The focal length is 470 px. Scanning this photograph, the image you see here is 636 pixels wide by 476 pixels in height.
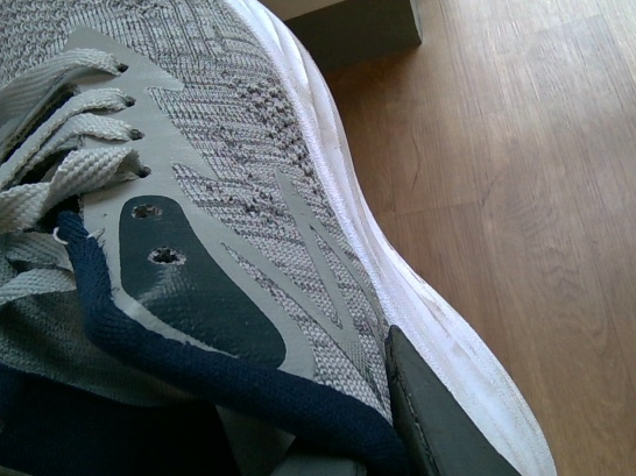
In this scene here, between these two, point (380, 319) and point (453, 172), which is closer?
point (380, 319)

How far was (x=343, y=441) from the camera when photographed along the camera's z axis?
0.063 m

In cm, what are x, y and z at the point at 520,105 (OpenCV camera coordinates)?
(28.9, -19.0, 64.8)

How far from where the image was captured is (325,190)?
12.2cm

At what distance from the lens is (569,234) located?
21.86 inches

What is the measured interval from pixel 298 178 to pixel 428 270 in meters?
0.518

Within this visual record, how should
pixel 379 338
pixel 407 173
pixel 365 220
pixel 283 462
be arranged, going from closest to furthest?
pixel 283 462 < pixel 379 338 < pixel 365 220 < pixel 407 173

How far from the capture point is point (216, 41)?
0.129 meters

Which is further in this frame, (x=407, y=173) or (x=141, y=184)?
(x=407, y=173)

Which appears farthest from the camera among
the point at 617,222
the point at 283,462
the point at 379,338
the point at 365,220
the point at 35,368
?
the point at 617,222

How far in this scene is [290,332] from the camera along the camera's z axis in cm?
7.0

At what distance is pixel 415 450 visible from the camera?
6.9 centimetres

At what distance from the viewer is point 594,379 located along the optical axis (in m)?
0.487

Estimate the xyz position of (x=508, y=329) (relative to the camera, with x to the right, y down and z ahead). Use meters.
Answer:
(0.225, 0.109, 0.537)

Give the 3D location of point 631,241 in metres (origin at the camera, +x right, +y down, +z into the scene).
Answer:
(0.370, 0.004, 0.527)

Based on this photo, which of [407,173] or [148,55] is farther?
[407,173]

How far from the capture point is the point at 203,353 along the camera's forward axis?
0.203ft

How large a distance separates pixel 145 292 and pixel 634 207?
2.053 ft

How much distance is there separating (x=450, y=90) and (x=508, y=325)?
1.211ft

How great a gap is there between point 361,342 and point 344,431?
0.73 inches

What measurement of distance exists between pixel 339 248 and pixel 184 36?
0.077 meters

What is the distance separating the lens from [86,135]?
0.097m

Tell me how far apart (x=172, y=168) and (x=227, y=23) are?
0.214ft
